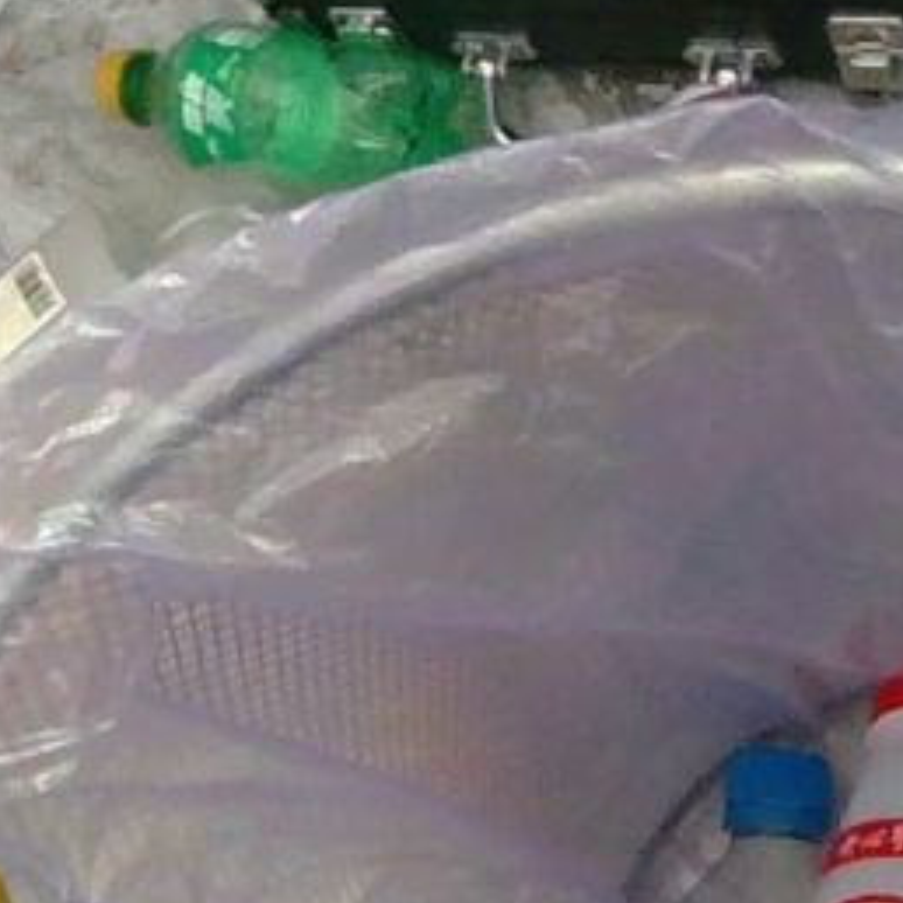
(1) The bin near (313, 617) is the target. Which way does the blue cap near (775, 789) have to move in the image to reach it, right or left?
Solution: left
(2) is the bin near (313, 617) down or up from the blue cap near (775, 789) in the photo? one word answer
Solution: up
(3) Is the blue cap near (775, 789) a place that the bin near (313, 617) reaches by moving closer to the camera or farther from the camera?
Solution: farther
